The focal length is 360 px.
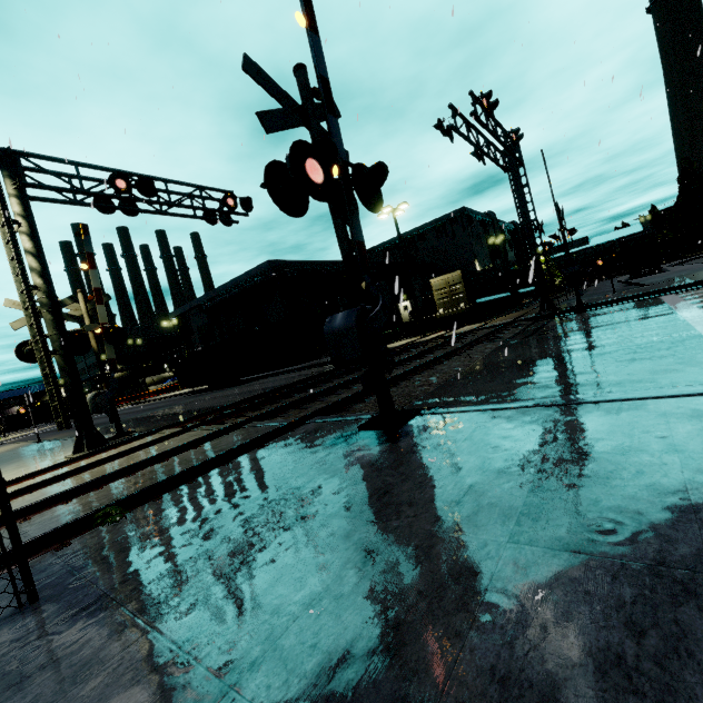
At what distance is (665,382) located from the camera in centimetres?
462

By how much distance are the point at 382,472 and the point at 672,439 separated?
227cm

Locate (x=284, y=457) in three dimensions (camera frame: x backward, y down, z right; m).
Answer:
(-4.74, 1.42, -0.89)

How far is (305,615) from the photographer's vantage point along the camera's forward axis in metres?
1.83

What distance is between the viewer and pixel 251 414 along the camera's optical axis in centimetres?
1044

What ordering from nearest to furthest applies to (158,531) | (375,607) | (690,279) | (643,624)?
(643,624)
(375,607)
(158,531)
(690,279)

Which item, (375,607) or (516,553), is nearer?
(375,607)

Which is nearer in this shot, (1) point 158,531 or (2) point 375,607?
(2) point 375,607

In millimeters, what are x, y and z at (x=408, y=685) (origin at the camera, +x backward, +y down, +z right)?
(-1342, 1259, 216)

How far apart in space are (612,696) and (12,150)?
49.3 ft

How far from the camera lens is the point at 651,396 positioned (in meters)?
3.48

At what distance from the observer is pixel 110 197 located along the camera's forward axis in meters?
11.7

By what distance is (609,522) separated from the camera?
193 centimetres

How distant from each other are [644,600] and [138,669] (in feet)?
7.65

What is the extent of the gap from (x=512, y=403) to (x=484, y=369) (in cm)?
447

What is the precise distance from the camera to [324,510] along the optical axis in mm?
2946

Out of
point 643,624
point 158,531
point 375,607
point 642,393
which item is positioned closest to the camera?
point 643,624

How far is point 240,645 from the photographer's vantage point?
1.75m

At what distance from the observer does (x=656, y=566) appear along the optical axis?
1575mm

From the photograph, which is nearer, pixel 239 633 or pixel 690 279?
pixel 239 633

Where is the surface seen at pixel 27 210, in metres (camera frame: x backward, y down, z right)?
(-10.12, -3.99, -9.20)

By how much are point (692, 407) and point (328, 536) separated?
3251mm

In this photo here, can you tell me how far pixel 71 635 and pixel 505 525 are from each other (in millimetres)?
2704
